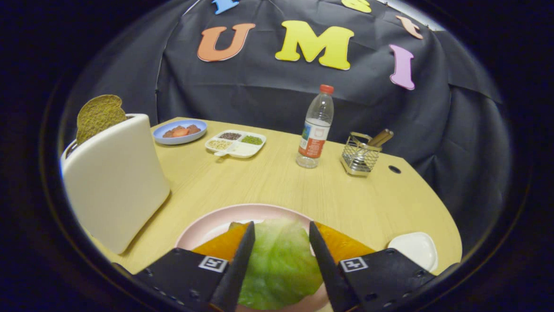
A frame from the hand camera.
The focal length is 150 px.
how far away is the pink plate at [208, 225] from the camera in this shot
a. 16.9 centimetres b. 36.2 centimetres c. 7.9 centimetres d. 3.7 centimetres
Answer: a. 16.9 centimetres
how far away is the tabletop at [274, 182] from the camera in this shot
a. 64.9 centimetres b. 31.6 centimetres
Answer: b. 31.6 centimetres
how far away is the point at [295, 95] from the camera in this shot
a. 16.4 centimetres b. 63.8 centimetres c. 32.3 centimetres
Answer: b. 63.8 centimetres
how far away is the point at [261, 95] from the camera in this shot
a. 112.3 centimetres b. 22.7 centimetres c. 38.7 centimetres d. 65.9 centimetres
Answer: d. 65.9 centimetres
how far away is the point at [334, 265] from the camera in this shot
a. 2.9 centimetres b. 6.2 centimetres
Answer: b. 6.2 centimetres
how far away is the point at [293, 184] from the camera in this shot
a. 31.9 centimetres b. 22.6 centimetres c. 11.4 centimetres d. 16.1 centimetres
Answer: a. 31.9 centimetres
